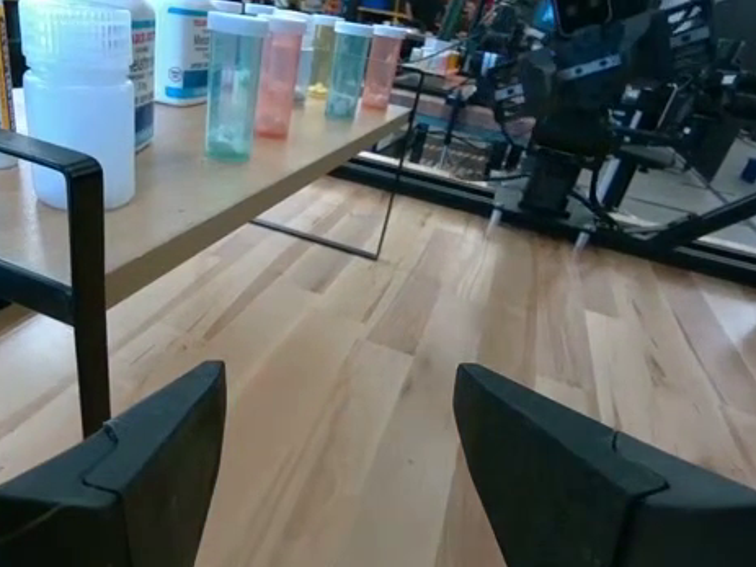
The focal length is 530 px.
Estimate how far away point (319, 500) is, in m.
0.269
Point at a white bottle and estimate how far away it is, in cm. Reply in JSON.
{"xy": [75, 31], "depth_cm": 15.0}
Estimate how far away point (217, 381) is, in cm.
9.5
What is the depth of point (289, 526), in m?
0.254
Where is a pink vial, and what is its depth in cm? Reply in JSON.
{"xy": [283, 46], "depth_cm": 27.5}
